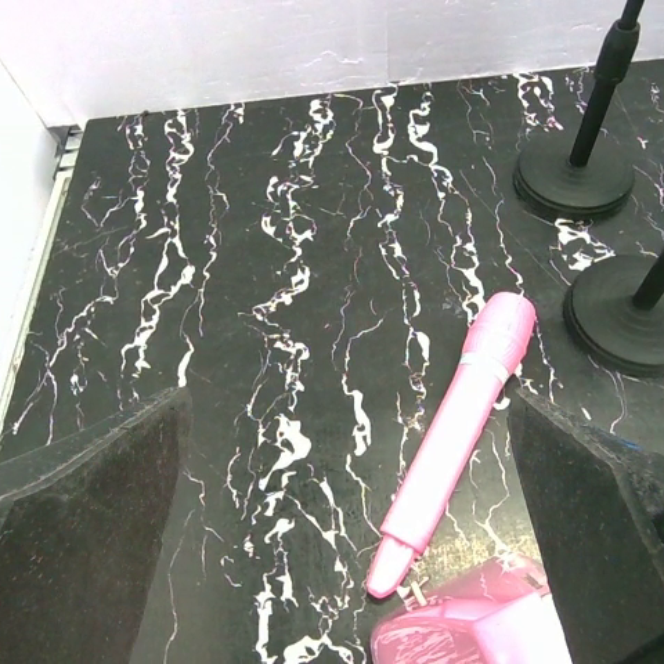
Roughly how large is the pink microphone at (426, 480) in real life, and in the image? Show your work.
True span ≈ 23.3 cm
Opposite edges: (370, 594), (519, 296)
Span in pixels = √((519 − 370)² + (594 − 296)²) = 333 px
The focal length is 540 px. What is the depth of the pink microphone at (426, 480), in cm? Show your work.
Depth = focal length × true span ÷ span in pixels = 540 × 23.3 ÷ 333 = 37.8 cm
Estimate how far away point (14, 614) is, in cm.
7.3
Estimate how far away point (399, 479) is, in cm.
38.7
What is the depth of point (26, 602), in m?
0.075
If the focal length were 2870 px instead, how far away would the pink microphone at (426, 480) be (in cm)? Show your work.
Depth = focal length × true span ÷ span in pixels = 2870 × 23.3 ÷ 333 = 200.8 cm
